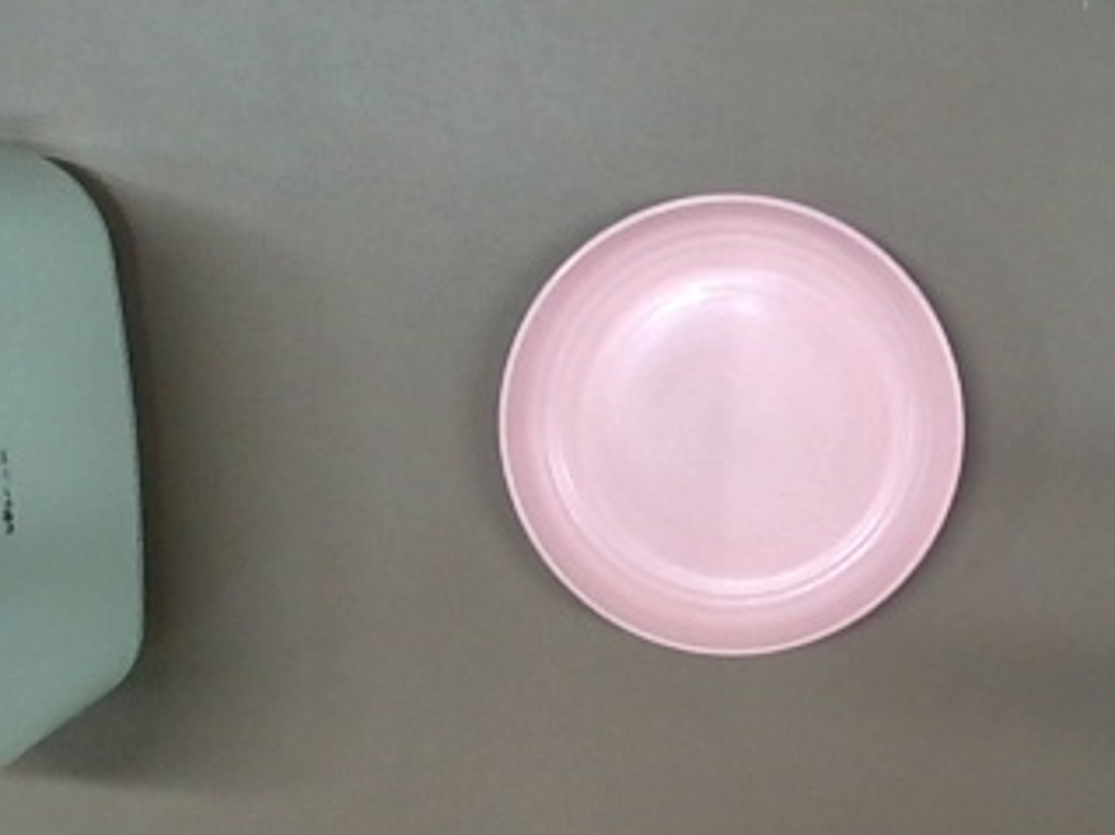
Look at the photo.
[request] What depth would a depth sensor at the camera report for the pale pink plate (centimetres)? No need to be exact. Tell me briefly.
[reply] 60 centimeters or so.
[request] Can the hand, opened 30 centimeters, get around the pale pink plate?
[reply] Yes.
